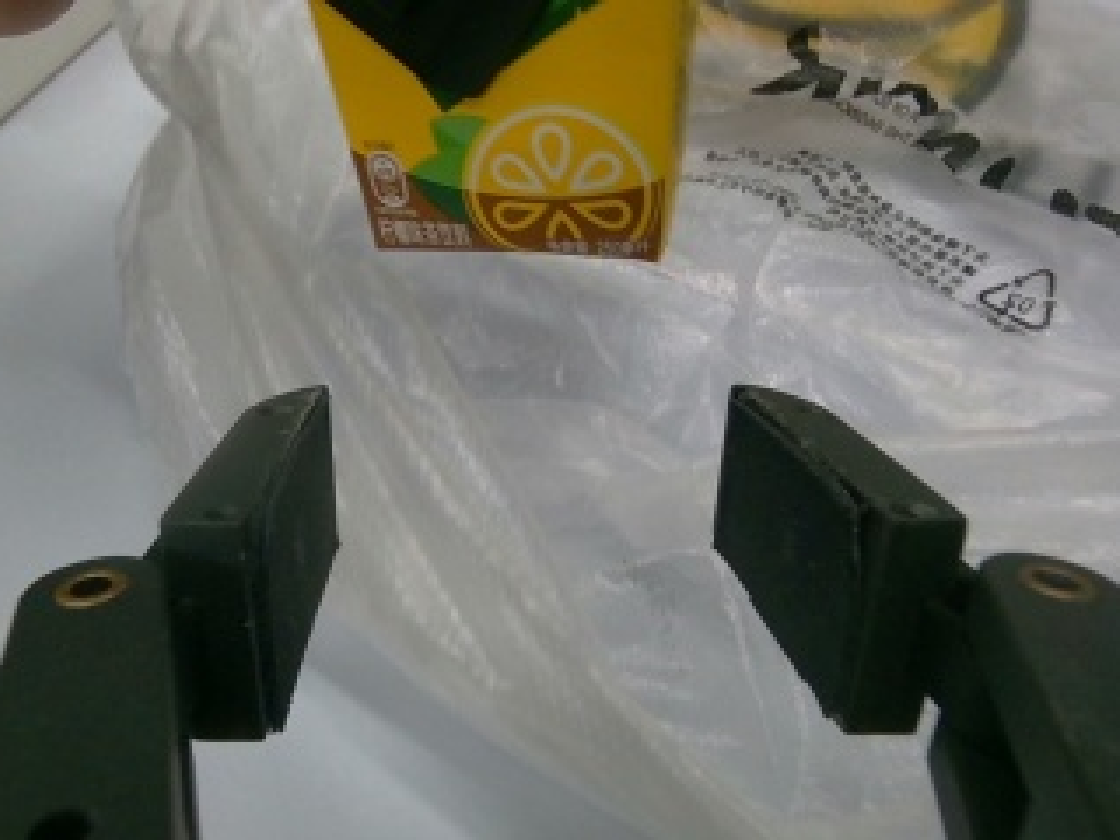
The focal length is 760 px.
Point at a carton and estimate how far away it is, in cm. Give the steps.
Position in the image: (516, 124)
Edges: (344, 131), (680, 131)
Apparent size = 680 - 344 = 336 px
Physical size ~ 6.2 cm
Depth = focal length * physical size / apparent size = 760 * 6.2 / 336 = 14.0 cm
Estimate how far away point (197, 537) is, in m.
0.069
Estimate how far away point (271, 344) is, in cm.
23.2
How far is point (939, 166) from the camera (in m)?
0.202
